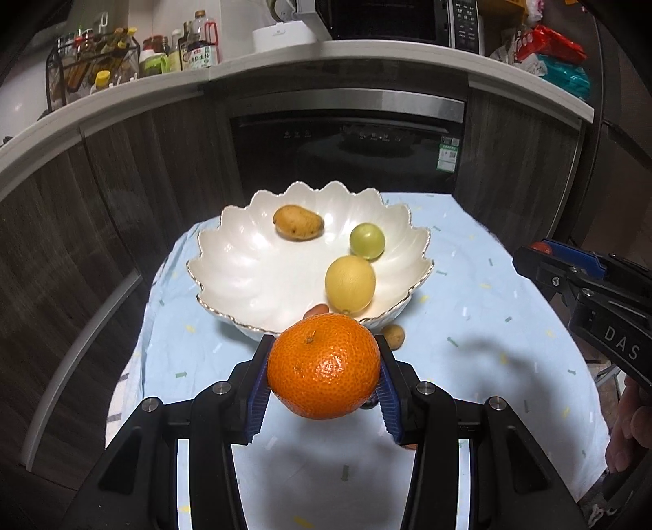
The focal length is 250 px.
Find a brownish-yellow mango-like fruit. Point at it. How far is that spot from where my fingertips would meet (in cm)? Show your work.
Where the fingertips would meet: at (322, 342), depth ≈ 13.1 cm
Brownish-yellow mango-like fruit: at (298, 222), depth ≈ 35.0 cm
Forward = object depth - fingertip depth = 35.0 - 13.1 = 21.9 cm
Right of the fingertips ≈ -3.5 cm
Down from the fingertips ≈ -11.3 cm
Total distance = √(forward² + right² + down²) = √(21.9² + (-3.5)² + (-11.3)²) = 24.9 cm
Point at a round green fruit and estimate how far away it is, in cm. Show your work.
Pixel: (366, 241)
Edges: (350, 234), (385, 248)
Span in pixels = √((385 - 350)² + (248 - 234)²) = 38 px
Real span ≈ 4.8 cm
Distance from the camera = focal length · real span / span in pixels = 250 · 4.8 / 38 = 31.6 cm
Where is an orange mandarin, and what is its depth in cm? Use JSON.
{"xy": [323, 365], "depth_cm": 8.2}
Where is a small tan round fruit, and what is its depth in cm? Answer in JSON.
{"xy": [393, 336], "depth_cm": 23.2}
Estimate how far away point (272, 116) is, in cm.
52.3
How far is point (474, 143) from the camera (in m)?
0.417
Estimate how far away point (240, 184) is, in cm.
68.9
